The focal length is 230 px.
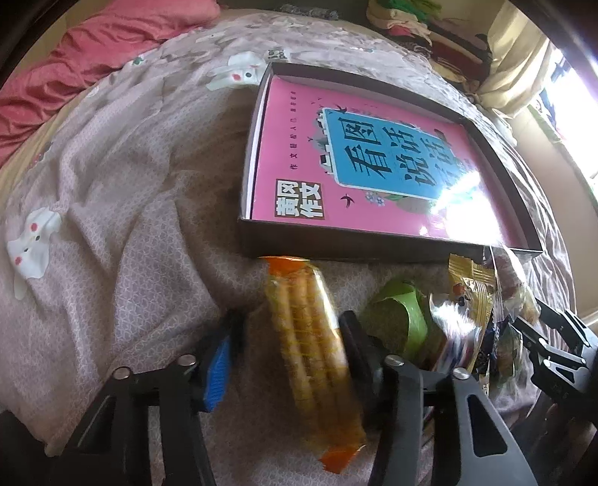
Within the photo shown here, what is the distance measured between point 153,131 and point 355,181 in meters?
0.178

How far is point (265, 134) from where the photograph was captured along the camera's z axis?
0.178 meters

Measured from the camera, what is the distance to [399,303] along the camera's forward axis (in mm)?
105

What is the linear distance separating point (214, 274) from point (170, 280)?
0.023 m

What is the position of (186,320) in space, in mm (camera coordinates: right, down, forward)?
(-53, 36, 96)

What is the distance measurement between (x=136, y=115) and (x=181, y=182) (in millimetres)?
133

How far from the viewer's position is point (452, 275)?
4.28 inches

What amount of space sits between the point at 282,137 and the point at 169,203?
0.106 meters

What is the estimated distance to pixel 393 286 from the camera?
0.128m

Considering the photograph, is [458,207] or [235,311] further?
[458,207]

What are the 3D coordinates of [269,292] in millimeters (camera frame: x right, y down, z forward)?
(-12, 21, 97)

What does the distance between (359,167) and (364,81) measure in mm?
154

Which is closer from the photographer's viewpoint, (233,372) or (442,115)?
(233,372)

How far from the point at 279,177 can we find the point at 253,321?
99 millimetres

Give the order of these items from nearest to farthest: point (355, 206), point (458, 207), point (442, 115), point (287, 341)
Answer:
1. point (287, 341)
2. point (355, 206)
3. point (458, 207)
4. point (442, 115)

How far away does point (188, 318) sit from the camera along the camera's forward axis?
3.80 inches

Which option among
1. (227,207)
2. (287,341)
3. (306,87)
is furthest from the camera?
(306,87)

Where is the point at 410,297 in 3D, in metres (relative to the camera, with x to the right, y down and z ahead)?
(0.058, 0.028, 0.109)

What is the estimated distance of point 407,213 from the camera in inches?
6.43

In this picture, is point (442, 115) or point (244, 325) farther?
point (442, 115)

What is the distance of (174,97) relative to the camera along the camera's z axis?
7.48 inches

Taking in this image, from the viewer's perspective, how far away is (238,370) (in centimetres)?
9.5

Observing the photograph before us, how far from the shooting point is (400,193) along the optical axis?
172mm
